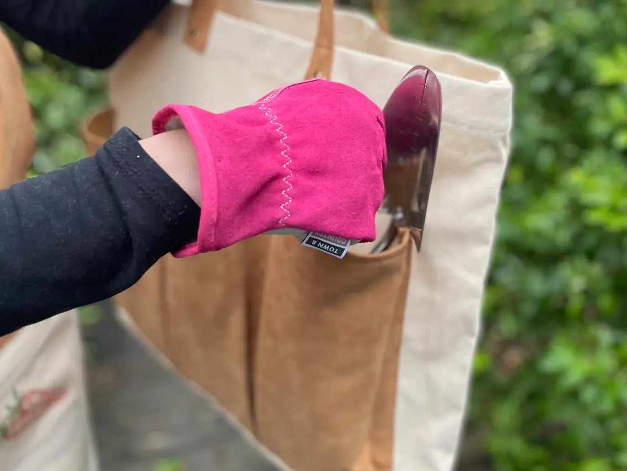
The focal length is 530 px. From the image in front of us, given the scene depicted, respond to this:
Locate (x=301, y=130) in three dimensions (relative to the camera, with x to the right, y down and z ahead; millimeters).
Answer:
(-8, -71, 352)

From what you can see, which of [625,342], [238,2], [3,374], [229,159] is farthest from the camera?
[625,342]

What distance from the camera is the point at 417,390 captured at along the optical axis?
60 centimetres

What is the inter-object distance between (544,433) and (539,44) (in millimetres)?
711

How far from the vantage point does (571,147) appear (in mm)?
898

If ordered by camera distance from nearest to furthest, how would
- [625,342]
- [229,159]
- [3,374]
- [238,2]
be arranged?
[229,159]
[3,374]
[238,2]
[625,342]

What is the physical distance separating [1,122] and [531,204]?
77cm

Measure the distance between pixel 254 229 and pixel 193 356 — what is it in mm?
432

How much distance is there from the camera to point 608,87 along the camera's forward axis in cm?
83

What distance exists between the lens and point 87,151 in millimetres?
737

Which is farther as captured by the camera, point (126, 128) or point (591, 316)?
point (591, 316)

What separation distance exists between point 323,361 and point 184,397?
2.95 feet

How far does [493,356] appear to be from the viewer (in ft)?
3.75

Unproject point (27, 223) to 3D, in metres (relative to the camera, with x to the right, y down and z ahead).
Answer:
(-0.17, -0.01, 0.31)

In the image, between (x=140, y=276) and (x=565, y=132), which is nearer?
(x=140, y=276)

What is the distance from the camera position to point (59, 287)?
1.06 feet

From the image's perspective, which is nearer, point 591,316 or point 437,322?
point 437,322

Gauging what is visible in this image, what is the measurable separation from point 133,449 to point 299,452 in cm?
74

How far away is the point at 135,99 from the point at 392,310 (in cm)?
49

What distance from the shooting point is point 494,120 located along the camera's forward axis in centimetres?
48

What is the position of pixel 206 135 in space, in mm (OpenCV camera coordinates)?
(-65, -60, 318)

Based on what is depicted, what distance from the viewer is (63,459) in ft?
2.06

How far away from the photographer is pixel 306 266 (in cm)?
50
